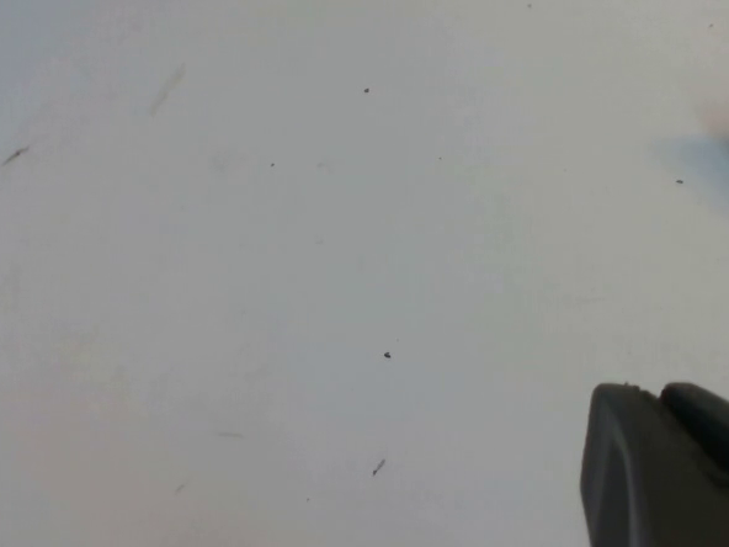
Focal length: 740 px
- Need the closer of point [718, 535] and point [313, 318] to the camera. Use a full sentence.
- Looking at point [718, 535] and point [313, 318], what sits nearer the lens is point [718, 535].
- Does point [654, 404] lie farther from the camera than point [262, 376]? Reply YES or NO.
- NO
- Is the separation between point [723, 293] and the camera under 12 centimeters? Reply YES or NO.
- NO
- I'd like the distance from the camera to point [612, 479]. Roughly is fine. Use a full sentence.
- The camera's distance to point [612, 479] comes out to 10 centimeters.
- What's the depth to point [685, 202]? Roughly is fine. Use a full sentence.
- From the lens, point [685, 202] is about 29 centimeters away.
